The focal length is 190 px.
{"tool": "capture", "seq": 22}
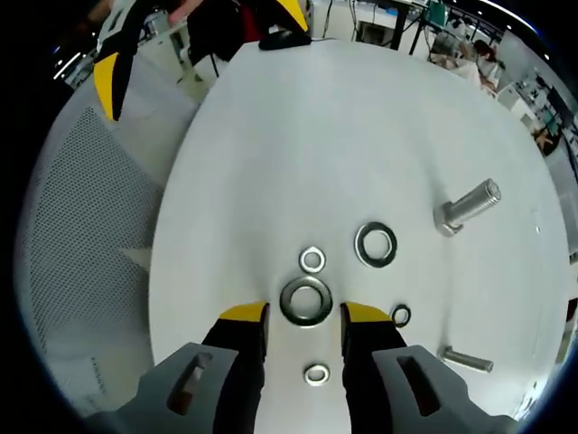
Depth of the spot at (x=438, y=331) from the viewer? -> 10.4 centimetres
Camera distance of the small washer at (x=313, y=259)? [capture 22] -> 13.0 centimetres
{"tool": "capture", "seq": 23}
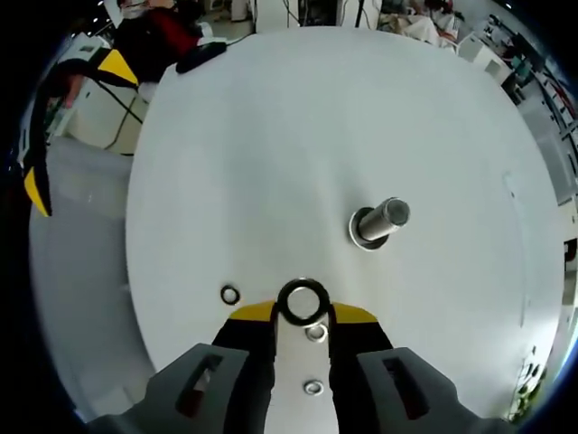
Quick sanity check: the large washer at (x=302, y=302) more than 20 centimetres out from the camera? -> No
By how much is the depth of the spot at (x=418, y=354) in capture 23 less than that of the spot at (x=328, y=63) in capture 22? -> 10.2 centimetres
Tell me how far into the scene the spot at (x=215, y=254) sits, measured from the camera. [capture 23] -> 15.7 centimetres
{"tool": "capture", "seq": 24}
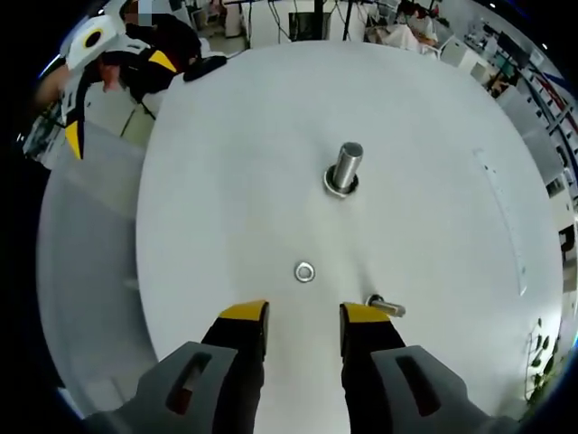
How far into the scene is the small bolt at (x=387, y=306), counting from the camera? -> 12.2 centimetres
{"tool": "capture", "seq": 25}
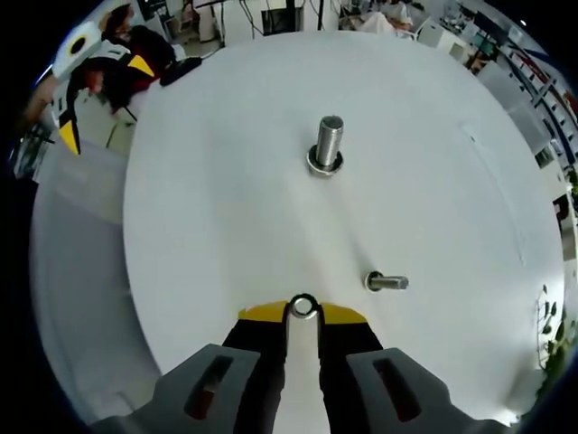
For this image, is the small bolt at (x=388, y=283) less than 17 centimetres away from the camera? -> Yes
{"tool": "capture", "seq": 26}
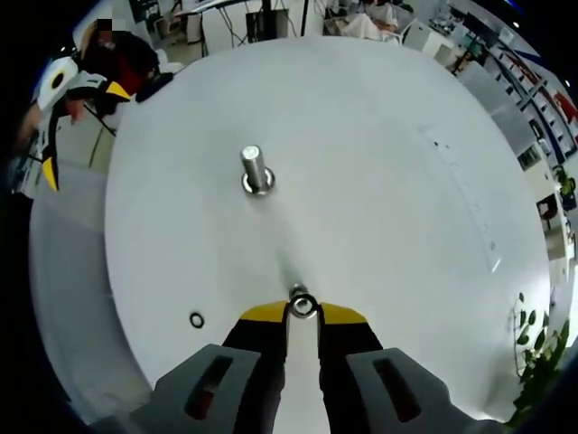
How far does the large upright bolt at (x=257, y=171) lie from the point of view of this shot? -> 17.1 centimetres
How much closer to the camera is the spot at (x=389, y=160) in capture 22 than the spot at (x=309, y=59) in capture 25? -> 11.4 centimetres
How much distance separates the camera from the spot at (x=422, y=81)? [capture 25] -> 26.4 centimetres
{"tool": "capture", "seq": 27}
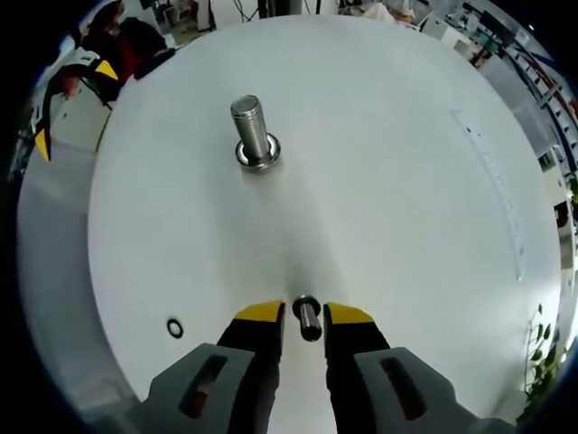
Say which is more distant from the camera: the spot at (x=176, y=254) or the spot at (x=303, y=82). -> The spot at (x=303, y=82)
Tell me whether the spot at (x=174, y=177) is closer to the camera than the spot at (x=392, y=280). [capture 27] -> No
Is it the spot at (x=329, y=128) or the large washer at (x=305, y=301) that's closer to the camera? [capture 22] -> The large washer at (x=305, y=301)
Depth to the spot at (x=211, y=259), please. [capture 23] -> 15.6 centimetres
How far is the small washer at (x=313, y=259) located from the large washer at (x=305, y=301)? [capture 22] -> 2.9 centimetres
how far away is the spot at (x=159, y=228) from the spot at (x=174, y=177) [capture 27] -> 5.2 centimetres
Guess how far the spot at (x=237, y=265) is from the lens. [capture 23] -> 15.4 centimetres
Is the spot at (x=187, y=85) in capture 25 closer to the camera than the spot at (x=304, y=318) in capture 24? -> No
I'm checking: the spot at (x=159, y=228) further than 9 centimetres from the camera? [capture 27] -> Yes
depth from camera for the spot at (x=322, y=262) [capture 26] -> 19.6 centimetres
